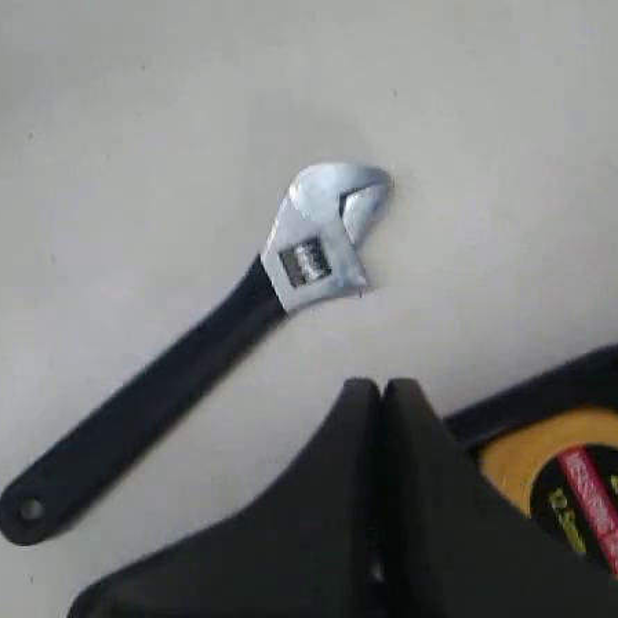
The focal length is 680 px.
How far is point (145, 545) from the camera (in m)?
0.25
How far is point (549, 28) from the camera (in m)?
0.27
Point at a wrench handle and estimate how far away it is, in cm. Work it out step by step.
Pixel: (60, 486)
Endpoints: (5, 536), (273, 290)
Size in the image = √((273 − 5)² + (536 − 290)²) = 364 px
Physical size ≈ 13.0 cm
Depth = focal length × physical size ÷ size in the image = 680 × 13.0 ÷ 364 = 24.3 cm
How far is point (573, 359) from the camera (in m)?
0.25
